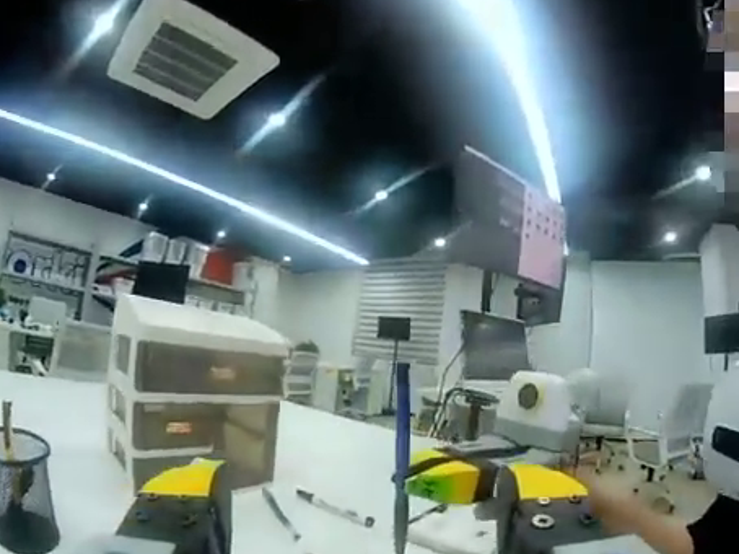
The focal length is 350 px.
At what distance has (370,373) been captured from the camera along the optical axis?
475.5 centimetres

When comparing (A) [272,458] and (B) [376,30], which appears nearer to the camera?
(A) [272,458]

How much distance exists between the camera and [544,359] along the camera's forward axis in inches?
168.78

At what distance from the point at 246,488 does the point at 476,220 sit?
87.2 cm

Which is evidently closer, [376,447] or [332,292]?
[376,447]

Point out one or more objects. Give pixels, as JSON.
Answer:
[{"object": "black mesh pen cup", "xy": [13, 488]}]

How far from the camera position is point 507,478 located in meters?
0.093

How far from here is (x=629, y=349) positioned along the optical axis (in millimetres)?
3556

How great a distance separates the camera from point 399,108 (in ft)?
8.393

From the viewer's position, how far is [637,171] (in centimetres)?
253.5

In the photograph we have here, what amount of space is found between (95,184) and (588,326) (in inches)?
281.39

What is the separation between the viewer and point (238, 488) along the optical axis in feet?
1.276

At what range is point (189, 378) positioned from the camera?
35.5cm

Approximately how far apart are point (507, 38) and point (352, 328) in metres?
5.042

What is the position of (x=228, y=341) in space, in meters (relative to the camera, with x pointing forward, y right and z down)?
(0.406, -0.179, 0.080)

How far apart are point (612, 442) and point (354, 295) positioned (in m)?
4.654

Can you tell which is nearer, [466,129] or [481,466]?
[481,466]

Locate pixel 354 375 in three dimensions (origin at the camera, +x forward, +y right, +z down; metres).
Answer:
(4.650, -0.215, 1.368)
